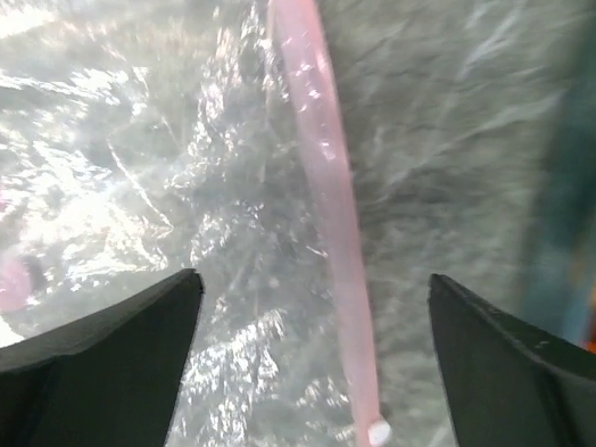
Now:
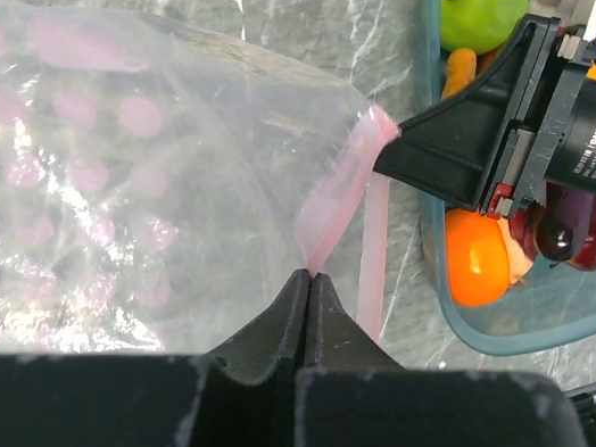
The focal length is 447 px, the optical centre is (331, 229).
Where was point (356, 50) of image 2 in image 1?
[473, 50]
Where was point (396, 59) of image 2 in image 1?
[539, 75]
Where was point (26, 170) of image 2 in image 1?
out of view
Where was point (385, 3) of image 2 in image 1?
out of view
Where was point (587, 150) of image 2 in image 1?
out of view
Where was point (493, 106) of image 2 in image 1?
out of view
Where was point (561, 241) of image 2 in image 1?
out of view
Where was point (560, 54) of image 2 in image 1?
out of view
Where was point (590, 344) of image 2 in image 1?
out of view
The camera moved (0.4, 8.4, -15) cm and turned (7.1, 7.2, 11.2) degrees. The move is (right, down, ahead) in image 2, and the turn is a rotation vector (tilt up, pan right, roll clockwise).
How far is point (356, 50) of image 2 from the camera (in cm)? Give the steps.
Same point in image 1: (473, 50)
Lens distortion: small
Corrected for the turn = (473, 50) rotated by (-7.1, -7.2, -11.2) degrees = (380, 98)
Shift in y = 98 - 50 = 48 px
Pixels from centre = 98 - 229 = -131 px
Depth = (focal length × move down - pixels from centre × move ahead) / shift = (447 × 8.4 - (-131) × (-15)) / 48 = (3754.8 - 1965) / 48 = 1789.8 / 48 = 37.3 cm
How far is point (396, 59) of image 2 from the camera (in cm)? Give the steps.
Same point in image 1: (539, 75)
Lens distortion: small
Corrected for the turn = (539, 75) rotated by (-7.1, -7.2, -11.2) degrees = (443, 111)
Shift in y = 111 - 59 = 52 px
Pixels from centre = 111 - 229 = -118 px
Depth = (focal length × move down - pixels from centre × move ahead) / shift = (447 × 8.4 - (-118) × (-15)) / 52 = (3754.8 - 1770) / 52 = 1984.8 / 52 = 38.2 cm
